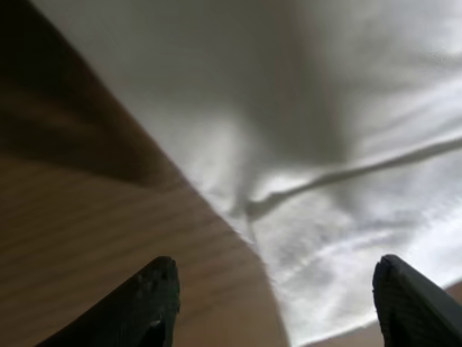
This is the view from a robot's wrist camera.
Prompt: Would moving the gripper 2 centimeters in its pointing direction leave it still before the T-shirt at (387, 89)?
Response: yes

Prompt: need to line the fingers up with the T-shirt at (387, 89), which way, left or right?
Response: right

